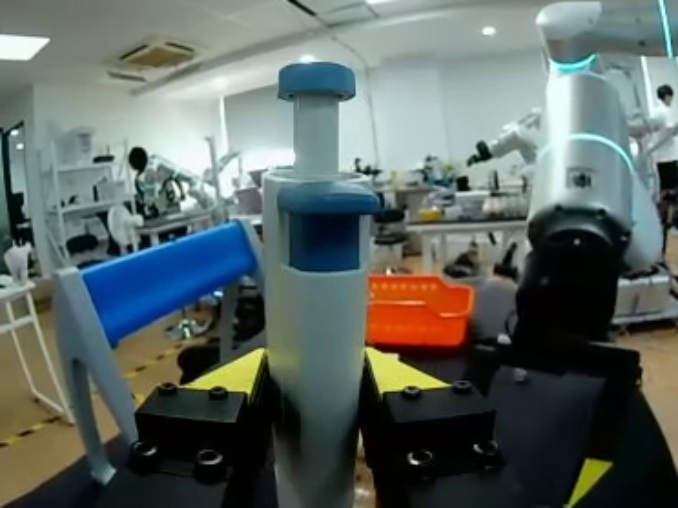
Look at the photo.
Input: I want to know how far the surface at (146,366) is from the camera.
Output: 213.0 cm
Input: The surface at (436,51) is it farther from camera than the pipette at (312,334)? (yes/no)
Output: Yes
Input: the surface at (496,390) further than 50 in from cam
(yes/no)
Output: No
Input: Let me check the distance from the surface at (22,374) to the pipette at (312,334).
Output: 284.9 cm
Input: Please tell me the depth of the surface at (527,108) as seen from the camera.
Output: 455.5 cm
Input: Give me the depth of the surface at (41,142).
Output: 349.6 cm
